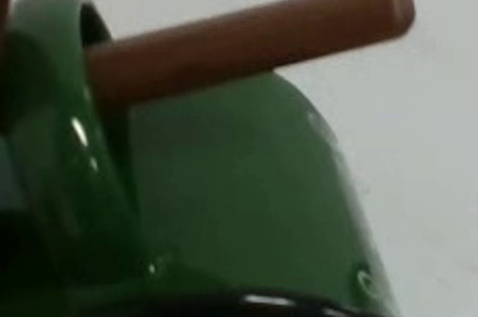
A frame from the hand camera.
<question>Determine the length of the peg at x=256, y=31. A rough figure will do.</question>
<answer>5 cm</answer>
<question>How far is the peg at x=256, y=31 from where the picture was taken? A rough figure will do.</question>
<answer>18 cm</answer>
